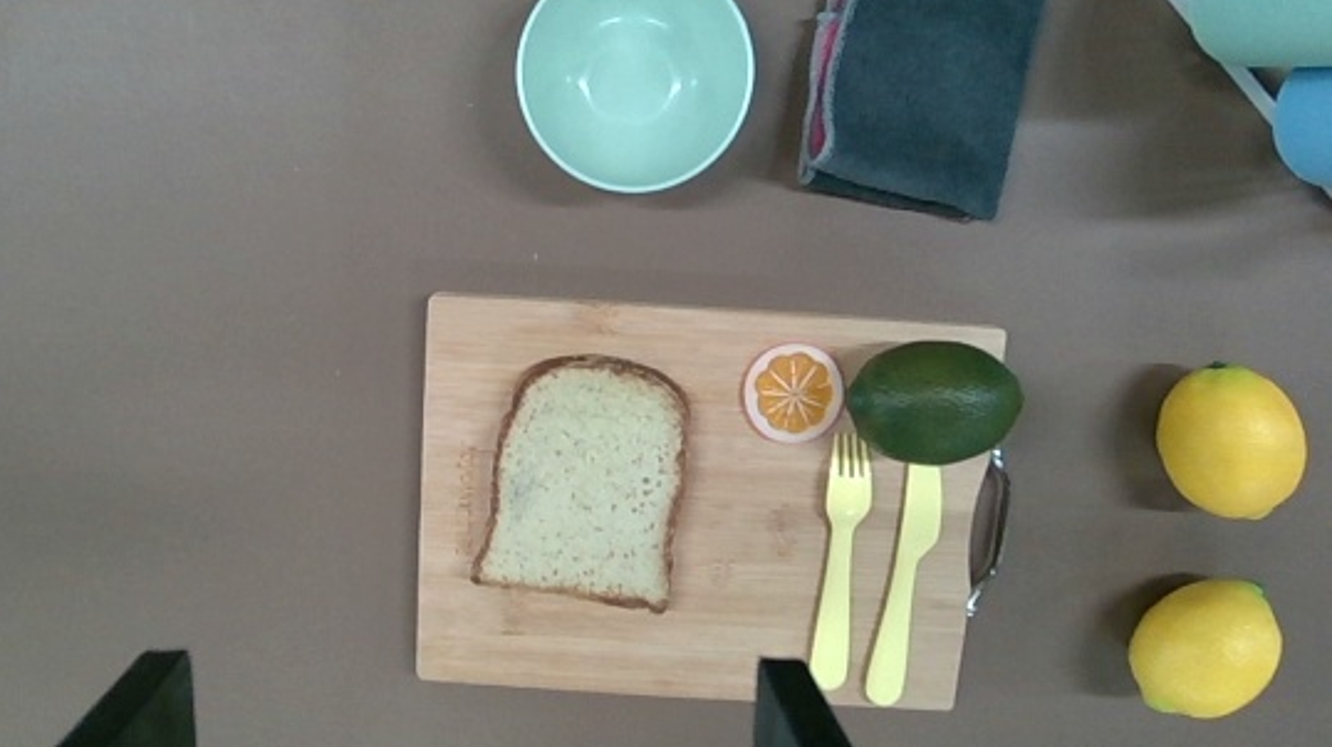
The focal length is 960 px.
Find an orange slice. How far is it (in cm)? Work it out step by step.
Pixel: (795, 379)
Edge pixels: (793, 345), (793, 441)
Span in the image = 441 − 345 = 96 px
Physical span ≈ 5.6 cm
Distance from the camera = focal length × physical span ÷ span in the image = 960 × 5.6 ÷ 96 = 56.0 cm
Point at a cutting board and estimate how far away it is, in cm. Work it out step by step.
Pixel: (751, 520)
Edge pixels: (696, 695), (716, 310)
Span in the image = √((716 − 696)² + (695 − 310)²) = 386 px
Physical span ≈ 23.7 cm
Distance from the camera = focal length × physical span ÷ span in the image = 960 × 23.7 ÷ 386 = 58.9 cm
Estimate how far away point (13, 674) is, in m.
0.604
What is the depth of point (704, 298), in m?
0.553
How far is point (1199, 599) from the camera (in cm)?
54.1
